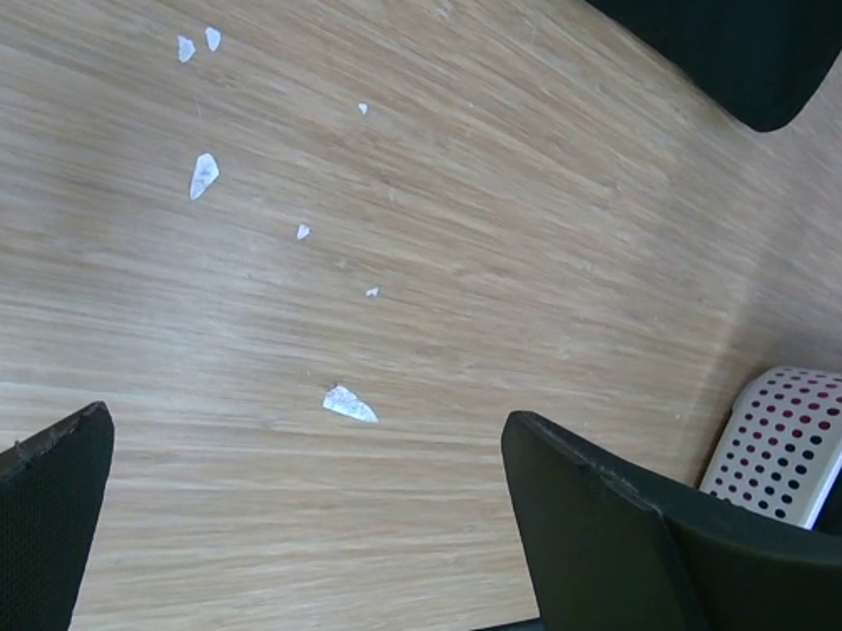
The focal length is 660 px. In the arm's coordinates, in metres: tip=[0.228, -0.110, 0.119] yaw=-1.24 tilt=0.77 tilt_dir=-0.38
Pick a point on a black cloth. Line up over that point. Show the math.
Black cloth: pixel (754, 14)
Where the gripper would land: (153, 308)
Gap right in the picture ≈ 0.344 m
Gap up in the picture ≈ 0.122 m
Picture right, in the arm's axes = (cos(yaw), sin(yaw)) = (cos(-1.24), sin(-1.24)) = (0.325, -0.946)
Picture up, in the arm's axes = (-sin(yaw), cos(yaw)) = (0.946, 0.325)
Move = gap right × picture right + gap up × picture up = 0.344 × (0.325, -0.946) + 0.122 × (0.946, 0.325) = (0.227, -0.286) m
Target = tip + move = (0.228, -0.110) + (0.227, -0.286) = (0.455, -0.396) m
Distance to move = √(0.227² + (-0.286)²) = 0.365 m
Already lined up (within 0.02 m)? 0.365 ≥ 0.02, so no
